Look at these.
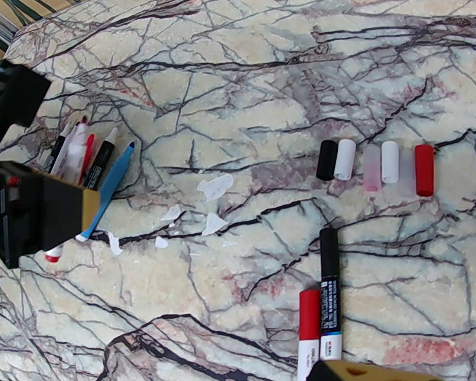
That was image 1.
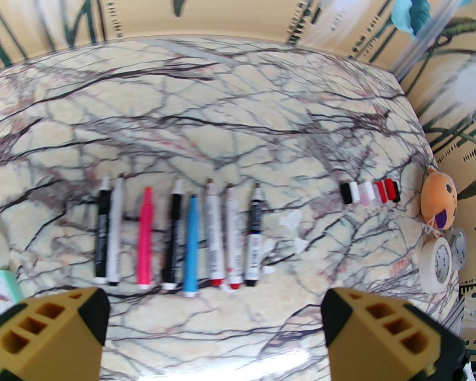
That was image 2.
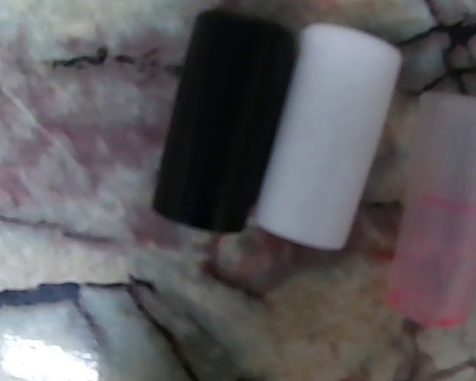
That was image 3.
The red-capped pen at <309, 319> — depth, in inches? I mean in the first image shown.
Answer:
10.4 inches.
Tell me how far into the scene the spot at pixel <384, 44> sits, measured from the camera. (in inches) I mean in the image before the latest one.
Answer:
18.9 inches.
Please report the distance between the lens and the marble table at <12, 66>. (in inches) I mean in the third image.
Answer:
3.2 inches.
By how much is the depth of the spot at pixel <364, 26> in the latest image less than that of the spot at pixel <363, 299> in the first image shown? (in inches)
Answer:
7.4 inches.
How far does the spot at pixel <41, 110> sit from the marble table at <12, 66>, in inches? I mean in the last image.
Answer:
0.4 inches.
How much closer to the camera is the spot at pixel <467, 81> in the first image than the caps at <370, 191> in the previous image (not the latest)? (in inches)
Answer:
2.3 inches.
